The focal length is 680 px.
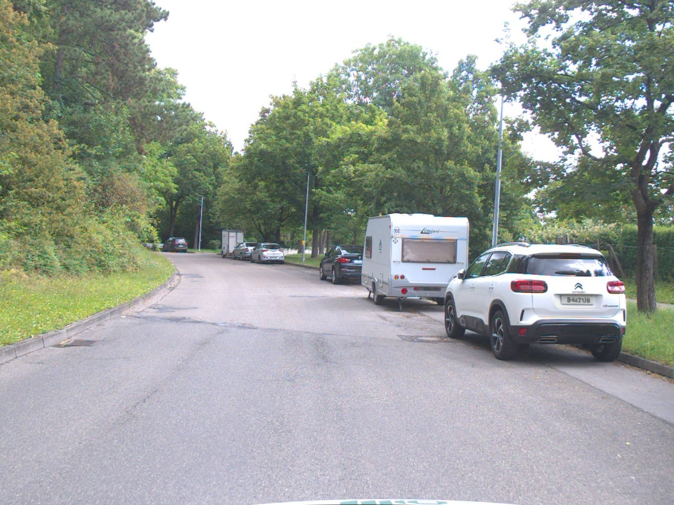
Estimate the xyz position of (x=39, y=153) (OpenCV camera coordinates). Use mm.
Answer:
(-7360, -2339, 17081)

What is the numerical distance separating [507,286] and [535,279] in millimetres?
554

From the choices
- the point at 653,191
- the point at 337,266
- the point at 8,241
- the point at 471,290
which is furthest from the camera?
the point at 337,266

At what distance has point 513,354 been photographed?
32.4 ft

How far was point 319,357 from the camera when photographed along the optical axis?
9.96 meters

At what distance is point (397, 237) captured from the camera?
58.3 feet

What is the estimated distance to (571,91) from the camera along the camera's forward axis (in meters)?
14.2

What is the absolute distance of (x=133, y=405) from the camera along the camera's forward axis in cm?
671

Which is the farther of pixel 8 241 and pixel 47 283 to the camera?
pixel 47 283

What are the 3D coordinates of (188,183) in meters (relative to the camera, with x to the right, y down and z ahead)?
(-16.65, -7.41, 77.19)

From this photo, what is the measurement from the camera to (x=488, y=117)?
27.5 meters

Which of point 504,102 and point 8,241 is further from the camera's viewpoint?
point 504,102

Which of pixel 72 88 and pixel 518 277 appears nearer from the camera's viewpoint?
pixel 518 277

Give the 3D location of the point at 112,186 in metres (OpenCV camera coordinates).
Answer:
(-7.88, -2.22, 24.20)

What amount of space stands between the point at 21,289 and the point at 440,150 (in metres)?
17.5

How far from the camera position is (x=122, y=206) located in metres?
24.4

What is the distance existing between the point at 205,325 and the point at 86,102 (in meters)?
21.3

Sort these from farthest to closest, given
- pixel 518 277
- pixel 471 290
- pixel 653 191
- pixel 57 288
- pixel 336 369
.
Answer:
pixel 653 191 > pixel 57 288 > pixel 471 290 > pixel 518 277 > pixel 336 369

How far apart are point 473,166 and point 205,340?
21.7 m

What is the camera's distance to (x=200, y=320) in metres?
14.7

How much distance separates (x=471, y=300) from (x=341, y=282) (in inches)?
737

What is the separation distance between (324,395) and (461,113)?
69.5 feet

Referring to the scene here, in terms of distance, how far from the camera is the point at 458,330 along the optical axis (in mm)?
12571
